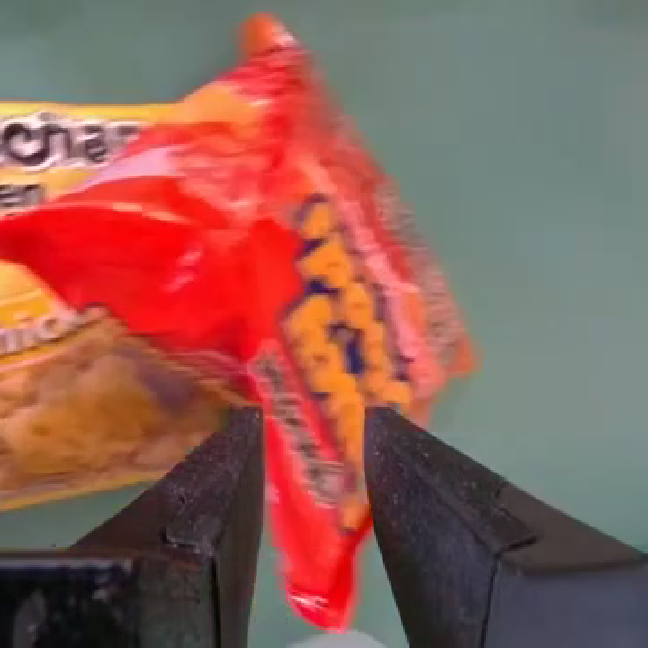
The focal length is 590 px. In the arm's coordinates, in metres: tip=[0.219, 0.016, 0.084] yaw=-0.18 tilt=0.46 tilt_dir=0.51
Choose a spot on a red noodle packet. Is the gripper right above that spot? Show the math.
Red noodle packet: at (294, 308)
Where the gripper would land: (263, 405)
Offset right in the picture ≈ 0.010 m
Offset up in the picture ≈ 0.022 m
Picture right, in the arm's axes = (cos(yaw), sin(yaw)) = (cos(-0.18), sin(-0.18)) = (0.984, -0.179)
Picture up, in the arm's axes = (-sin(yaw), cos(yaw)) = (0.179, 0.984)
Move = offset right × picture right + offset up × picture up = 0.010 × (0.984, -0.179) + 0.022 × (0.179, 0.984) = (0.014, 0.020) m
Target = tip + move = (0.219, 0.016) + (0.014, 0.020) = (0.233, 0.036) m
Length of the move = √(0.014² + 0.020²) = 0.024 m
Lined up (within 0.02 m)? 0.024 ≥ 0.02, so no
